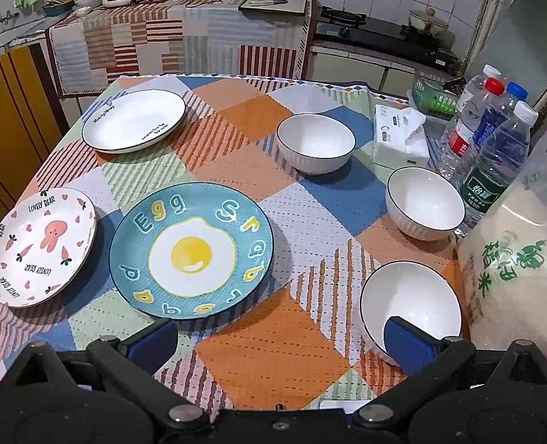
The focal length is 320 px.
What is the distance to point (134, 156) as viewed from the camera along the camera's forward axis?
517mm

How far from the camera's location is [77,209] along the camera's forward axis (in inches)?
16.27

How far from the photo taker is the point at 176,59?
1.361 meters

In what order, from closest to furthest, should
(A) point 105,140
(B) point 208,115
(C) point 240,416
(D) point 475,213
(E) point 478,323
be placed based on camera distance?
1. (C) point 240,416
2. (E) point 478,323
3. (D) point 475,213
4. (A) point 105,140
5. (B) point 208,115

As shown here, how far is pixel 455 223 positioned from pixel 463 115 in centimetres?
20.4

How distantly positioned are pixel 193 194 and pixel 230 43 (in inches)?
45.61

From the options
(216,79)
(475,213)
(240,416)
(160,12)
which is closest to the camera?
(240,416)

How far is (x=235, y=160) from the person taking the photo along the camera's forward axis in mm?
517

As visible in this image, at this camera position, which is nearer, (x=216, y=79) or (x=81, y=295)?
(x=81, y=295)

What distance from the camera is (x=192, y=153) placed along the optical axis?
20.66 inches

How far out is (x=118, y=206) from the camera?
1.458 ft

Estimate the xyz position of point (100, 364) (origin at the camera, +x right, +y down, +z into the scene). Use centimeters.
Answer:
(-4.7, 3.8, 7.2)

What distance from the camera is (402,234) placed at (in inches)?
17.27

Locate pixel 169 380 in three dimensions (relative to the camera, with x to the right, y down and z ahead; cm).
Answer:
(-11.0, 16.3, 29.4)

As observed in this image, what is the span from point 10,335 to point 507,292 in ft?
1.918

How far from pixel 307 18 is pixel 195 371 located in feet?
4.451

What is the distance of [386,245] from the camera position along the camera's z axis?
1.394 ft

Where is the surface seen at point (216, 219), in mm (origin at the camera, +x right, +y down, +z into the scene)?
(-76, -4, 428)

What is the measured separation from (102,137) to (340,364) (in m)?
0.551

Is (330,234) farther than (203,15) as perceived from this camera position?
No

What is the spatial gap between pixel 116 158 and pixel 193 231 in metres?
0.233

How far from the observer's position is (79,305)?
34.0cm

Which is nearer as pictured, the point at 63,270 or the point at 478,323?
the point at 478,323
